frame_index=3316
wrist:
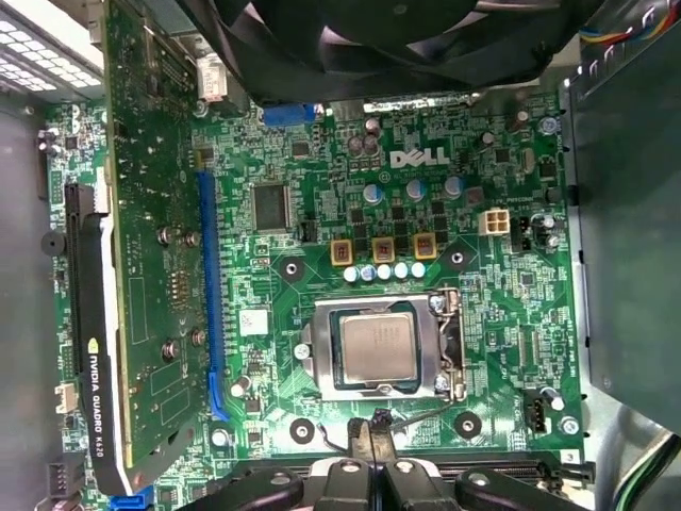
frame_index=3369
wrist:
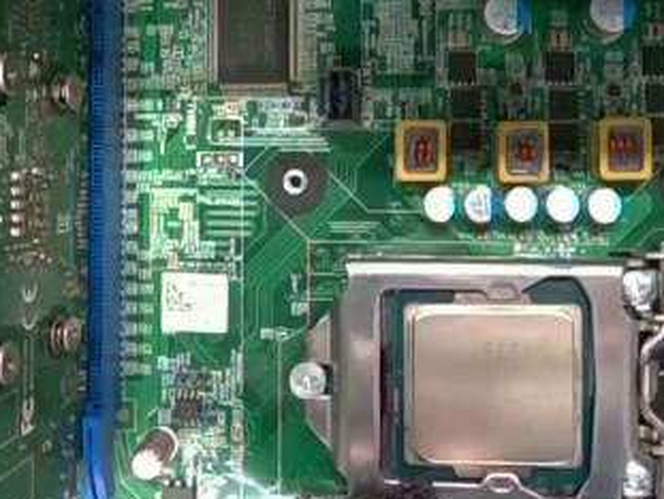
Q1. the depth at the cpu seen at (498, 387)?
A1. The z-distance from the camera to the cpu seen at (498, 387) is 6.2 inches.

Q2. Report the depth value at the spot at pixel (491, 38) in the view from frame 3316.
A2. The range from the camera to the spot at pixel (491, 38) in the view from frame 3316 is 4.9 inches.

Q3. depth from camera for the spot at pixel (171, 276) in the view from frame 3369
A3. Along the camera's viewing axis, the spot at pixel (171, 276) in the view from frame 3369 is 6.5 inches out.

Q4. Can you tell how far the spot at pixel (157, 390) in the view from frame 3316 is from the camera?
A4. The distance between the lens and the spot at pixel (157, 390) in the view from frame 3316 is 5.6 inches.

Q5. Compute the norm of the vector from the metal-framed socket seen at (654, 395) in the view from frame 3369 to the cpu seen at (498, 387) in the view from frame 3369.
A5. From the metal-framed socket seen at (654, 395) in the view from frame 3369 to the cpu seen at (498, 387) in the view from frame 3369 it is 1.1 inches.

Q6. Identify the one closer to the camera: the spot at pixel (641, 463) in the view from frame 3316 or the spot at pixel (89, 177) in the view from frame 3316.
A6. Of the spot at pixel (89, 177) in the view from frame 3316 and the spot at pixel (641, 463) in the view from frame 3316, the one nearer the lens is the spot at pixel (641, 463) in the view from frame 3316.

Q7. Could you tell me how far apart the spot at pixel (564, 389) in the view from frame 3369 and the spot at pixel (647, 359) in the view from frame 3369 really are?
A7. Going straight from the spot at pixel (564, 389) in the view from frame 3369 to the spot at pixel (647, 359) in the view from frame 3369 covers 0.7 inches.

